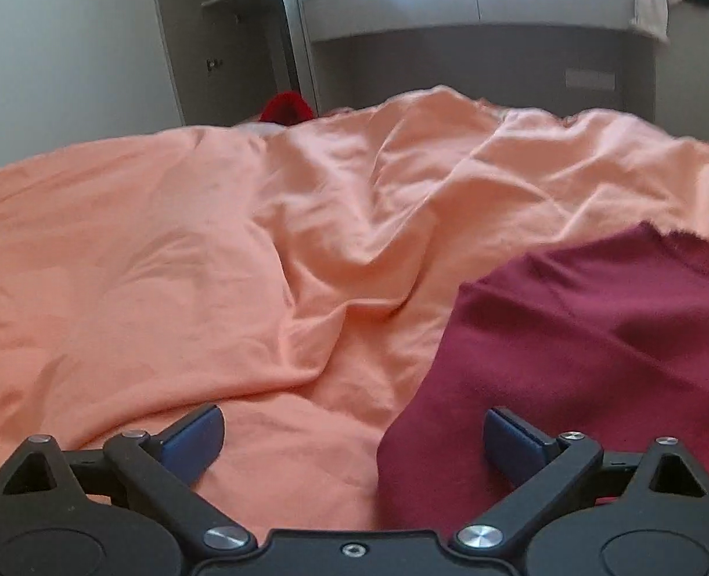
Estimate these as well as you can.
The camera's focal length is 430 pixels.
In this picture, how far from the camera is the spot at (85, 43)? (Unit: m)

1.182 m.

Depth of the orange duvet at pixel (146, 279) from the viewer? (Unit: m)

0.256 m.

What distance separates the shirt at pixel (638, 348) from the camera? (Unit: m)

0.163 m.

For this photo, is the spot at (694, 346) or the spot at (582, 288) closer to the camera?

The spot at (694, 346).

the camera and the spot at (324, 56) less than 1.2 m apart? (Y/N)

N.

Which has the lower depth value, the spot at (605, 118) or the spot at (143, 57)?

The spot at (605, 118).

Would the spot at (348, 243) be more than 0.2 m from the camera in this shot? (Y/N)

Y.

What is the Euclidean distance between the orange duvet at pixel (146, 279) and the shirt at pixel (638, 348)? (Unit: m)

0.278 m.

